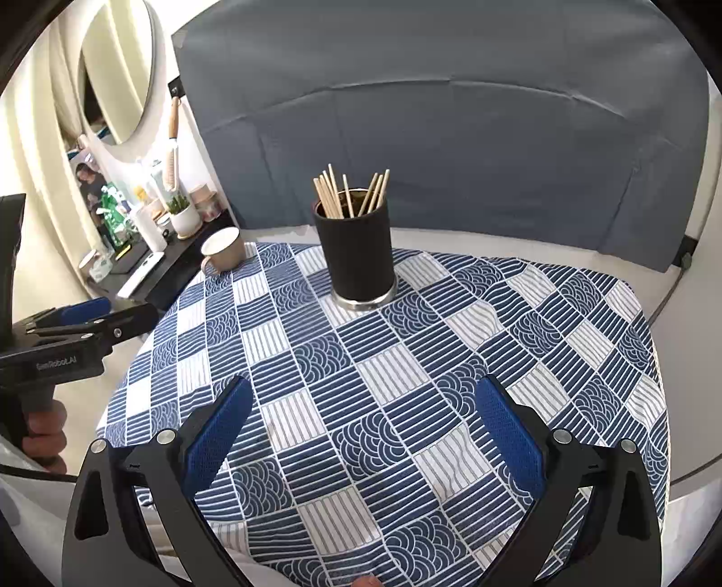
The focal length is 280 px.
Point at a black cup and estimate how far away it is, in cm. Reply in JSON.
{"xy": [357, 245], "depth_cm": 36.7}
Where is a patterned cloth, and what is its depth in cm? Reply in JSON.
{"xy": [362, 463], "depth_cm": 28.2}
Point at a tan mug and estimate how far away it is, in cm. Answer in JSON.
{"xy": [224, 249], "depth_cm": 53.6}
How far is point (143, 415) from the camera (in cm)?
34.9
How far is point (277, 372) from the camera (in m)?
0.39
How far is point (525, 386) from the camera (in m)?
0.31
